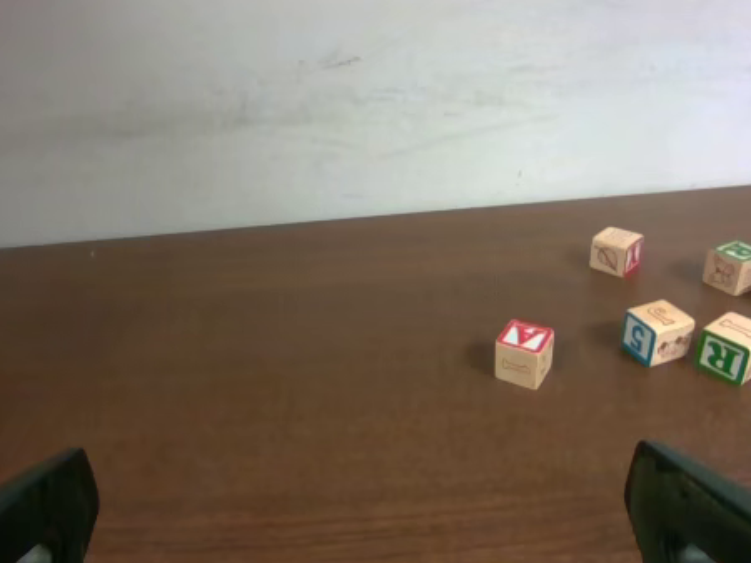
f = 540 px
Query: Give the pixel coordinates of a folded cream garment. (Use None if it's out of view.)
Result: None
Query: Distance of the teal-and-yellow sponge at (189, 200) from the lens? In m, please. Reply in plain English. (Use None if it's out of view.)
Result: None
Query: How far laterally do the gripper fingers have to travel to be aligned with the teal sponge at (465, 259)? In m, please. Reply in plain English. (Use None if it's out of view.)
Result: None
